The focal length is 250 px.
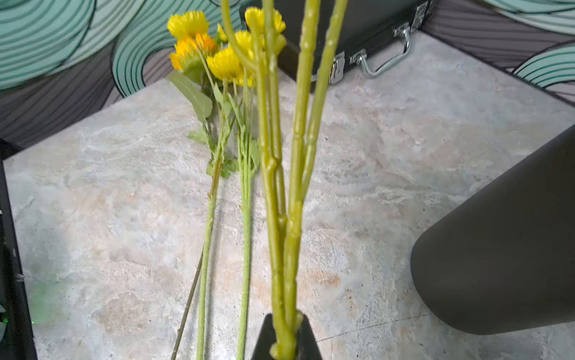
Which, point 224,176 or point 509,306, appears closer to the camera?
point 509,306

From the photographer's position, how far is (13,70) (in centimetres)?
37.9

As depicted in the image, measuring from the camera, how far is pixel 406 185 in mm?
335

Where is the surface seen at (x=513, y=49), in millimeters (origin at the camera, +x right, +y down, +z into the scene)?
(375, -201, 427)

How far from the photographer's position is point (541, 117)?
1.289 ft

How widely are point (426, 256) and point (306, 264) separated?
0.121m

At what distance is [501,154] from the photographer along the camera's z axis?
357 millimetres

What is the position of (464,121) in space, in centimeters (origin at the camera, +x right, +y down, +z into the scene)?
(27.1, -8.3, 39.1)

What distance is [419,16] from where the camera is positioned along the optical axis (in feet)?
1.559

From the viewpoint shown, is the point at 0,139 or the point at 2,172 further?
the point at 0,139

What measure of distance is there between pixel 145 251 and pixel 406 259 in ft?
1.018

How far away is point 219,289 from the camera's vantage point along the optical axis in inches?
10.73

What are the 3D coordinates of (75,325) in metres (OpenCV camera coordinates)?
(-0.227, 0.144, 0.256)

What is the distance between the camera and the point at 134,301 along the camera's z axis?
268mm

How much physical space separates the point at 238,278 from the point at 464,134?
1.222 feet

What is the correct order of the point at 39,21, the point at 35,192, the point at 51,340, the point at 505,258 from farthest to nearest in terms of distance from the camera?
the point at 39,21, the point at 35,192, the point at 51,340, the point at 505,258

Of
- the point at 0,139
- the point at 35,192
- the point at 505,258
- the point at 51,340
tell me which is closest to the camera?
the point at 505,258

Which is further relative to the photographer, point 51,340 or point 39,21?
point 39,21

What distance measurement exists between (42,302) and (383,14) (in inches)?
24.19

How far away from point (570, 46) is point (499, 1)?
0.390 ft

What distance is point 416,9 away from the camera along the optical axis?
462 millimetres

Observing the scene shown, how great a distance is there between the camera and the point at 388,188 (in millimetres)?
333

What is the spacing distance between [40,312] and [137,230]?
12.0 cm
